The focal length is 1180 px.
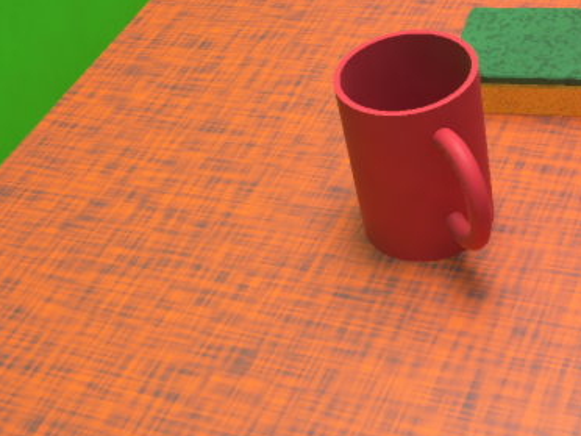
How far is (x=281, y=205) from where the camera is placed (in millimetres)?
637

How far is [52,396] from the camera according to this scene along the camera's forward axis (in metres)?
0.56

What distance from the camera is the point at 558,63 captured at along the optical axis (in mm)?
637

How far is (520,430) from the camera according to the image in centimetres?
49.2

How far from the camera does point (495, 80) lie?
2.106 feet

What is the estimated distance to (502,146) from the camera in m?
0.64

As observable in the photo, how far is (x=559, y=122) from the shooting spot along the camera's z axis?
2.108 ft

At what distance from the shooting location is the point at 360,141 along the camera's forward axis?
547 millimetres
